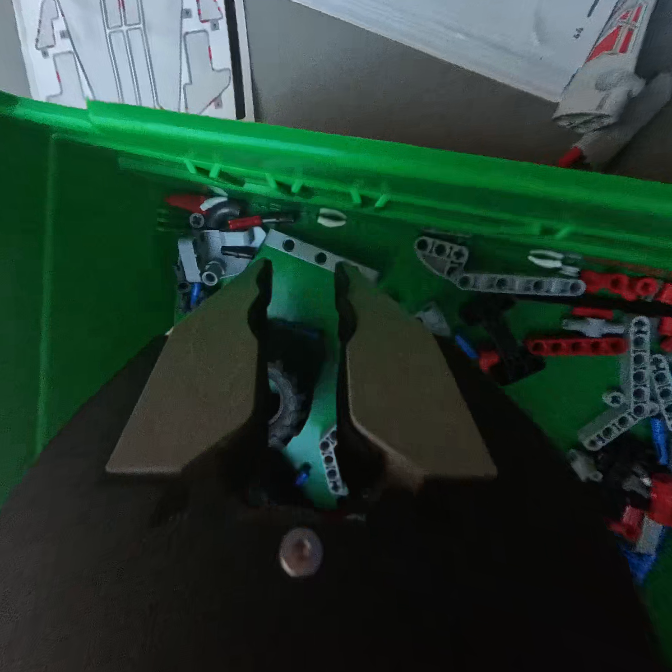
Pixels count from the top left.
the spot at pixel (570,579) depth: 2.3 inches
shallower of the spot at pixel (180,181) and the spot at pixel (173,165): The spot at pixel (173,165)
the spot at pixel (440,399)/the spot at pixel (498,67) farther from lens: The spot at pixel (498,67)
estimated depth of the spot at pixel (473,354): 6.9 inches
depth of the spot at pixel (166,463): 2.6 inches
